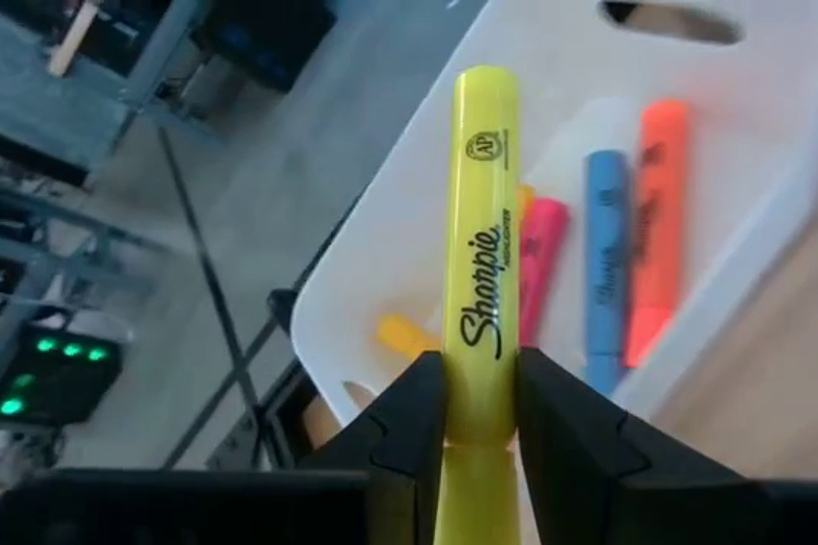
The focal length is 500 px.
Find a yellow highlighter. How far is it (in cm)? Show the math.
Pixel: (481, 262)
Endpoints: (443, 308), (518, 308)
Size in the image = 518 - 443 = 75 px
Real size ≈ 1.5 cm
Depth = focal length × real size / size in the image = 500 × 1.5 / 75 = 10.0 cm
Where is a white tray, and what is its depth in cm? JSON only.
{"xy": [785, 182], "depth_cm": 14.4}
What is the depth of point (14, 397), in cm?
241.3
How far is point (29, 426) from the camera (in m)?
2.505
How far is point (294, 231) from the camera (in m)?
1.967
